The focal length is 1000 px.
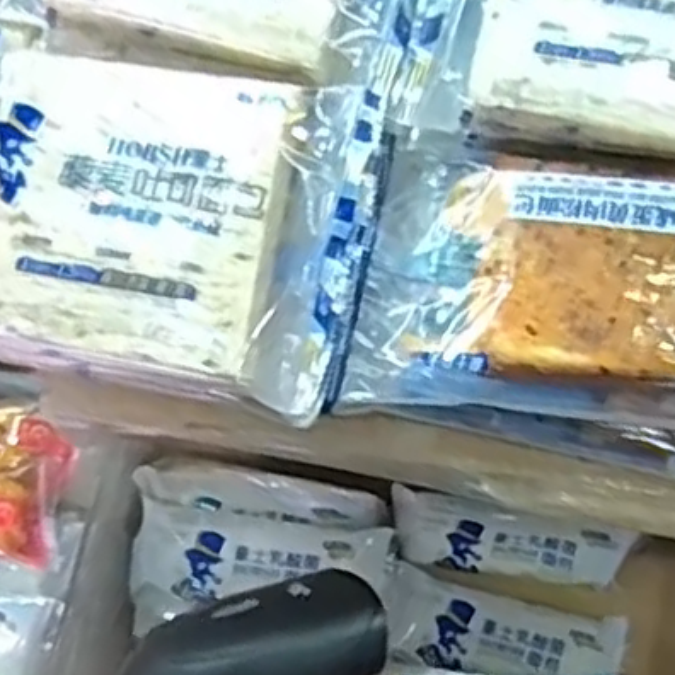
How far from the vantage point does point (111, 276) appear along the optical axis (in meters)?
0.334

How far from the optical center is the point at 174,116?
0.345 m

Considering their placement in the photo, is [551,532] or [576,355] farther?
[551,532]

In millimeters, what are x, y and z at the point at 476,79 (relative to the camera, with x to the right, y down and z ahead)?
(46, -84, 334)

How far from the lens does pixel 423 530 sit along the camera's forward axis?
18.72 inches

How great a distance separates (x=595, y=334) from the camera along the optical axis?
0.312 m

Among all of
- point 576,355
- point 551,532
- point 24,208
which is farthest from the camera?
point 551,532

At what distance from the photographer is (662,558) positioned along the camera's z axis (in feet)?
1.591

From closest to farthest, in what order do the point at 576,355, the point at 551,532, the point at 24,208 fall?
the point at 576,355
the point at 24,208
the point at 551,532

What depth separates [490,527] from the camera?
18.42 inches

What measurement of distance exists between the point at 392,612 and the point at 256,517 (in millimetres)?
82

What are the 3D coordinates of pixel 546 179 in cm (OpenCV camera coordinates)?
(7.0, -5.2, 33.5)

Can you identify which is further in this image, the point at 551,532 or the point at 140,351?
the point at 551,532

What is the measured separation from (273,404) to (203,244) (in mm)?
56

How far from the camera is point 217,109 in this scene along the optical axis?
34.4cm

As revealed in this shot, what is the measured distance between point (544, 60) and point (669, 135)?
0.157 ft

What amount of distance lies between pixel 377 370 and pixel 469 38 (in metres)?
0.115

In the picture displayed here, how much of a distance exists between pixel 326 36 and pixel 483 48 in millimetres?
53

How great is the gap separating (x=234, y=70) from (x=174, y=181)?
4.5cm

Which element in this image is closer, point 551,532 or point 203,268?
point 203,268

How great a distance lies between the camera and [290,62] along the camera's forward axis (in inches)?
13.79

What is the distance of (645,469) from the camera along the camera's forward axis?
33.4 centimetres

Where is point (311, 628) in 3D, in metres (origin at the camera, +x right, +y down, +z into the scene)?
(-0.010, 0.102, 0.346)
